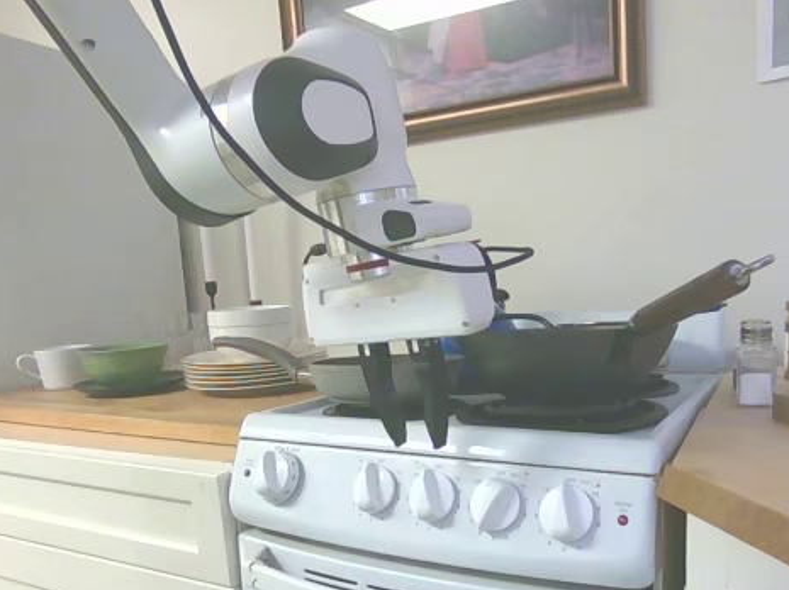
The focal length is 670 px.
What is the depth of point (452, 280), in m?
0.512
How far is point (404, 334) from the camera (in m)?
0.564
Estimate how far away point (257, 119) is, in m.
0.442
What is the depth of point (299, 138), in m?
0.450
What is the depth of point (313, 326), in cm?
63.5
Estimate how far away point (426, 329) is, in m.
0.547
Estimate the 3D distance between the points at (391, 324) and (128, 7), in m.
0.298
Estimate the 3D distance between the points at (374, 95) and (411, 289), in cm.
15.3
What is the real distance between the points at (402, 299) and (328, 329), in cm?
10.3
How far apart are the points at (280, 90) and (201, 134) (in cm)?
7.3
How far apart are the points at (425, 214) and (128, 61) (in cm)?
23.6
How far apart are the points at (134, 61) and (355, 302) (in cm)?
24.3
